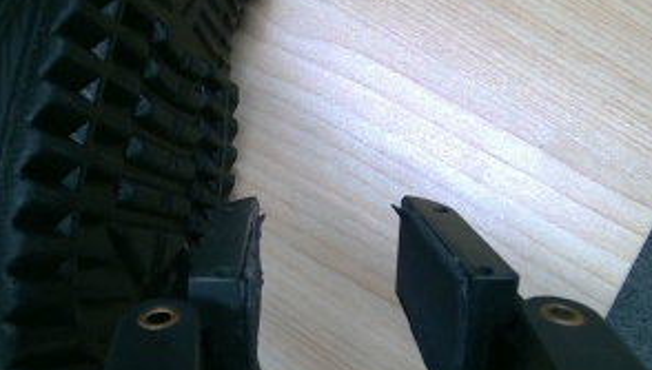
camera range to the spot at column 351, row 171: 17.4 cm
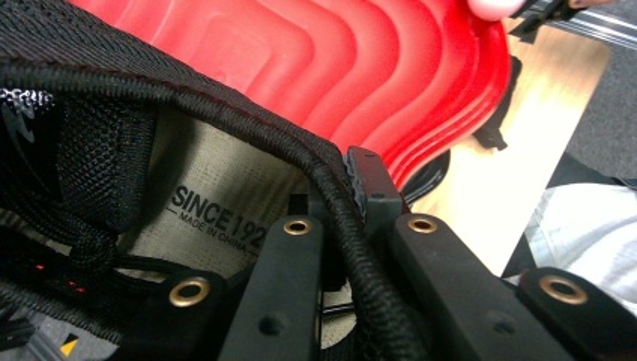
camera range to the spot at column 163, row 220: 13.5 cm
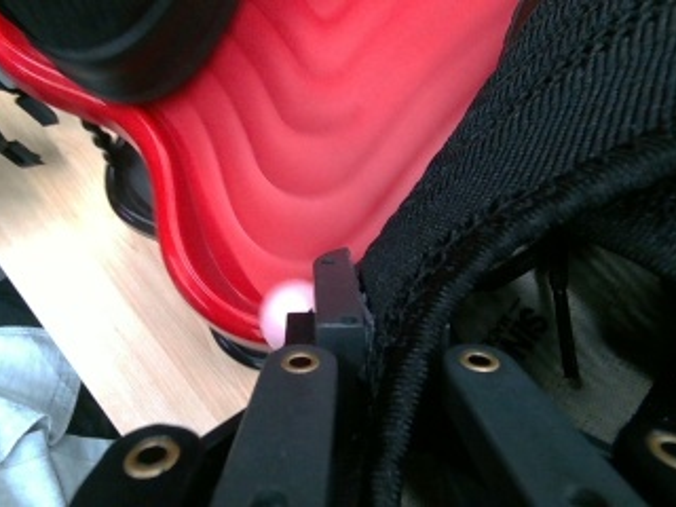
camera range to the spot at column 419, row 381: 7.5 cm
